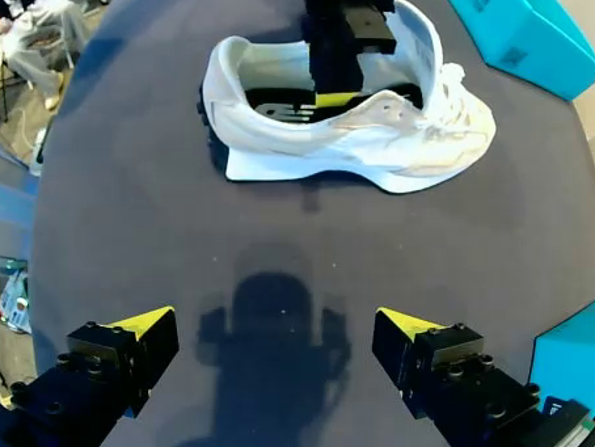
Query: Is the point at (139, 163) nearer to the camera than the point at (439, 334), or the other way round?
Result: The point at (439, 334) is closer to the camera.
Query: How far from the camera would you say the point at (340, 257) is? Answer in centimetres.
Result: I'd estimate 24.3 centimeters.
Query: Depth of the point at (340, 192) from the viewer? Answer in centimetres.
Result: Estimated at 25.4 centimeters.
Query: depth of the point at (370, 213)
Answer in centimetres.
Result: 25.2 centimeters or so.
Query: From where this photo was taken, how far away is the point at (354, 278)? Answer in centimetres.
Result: 24.0 centimeters or so.
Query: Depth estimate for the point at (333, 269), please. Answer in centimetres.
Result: Maybe 24.1 centimeters.
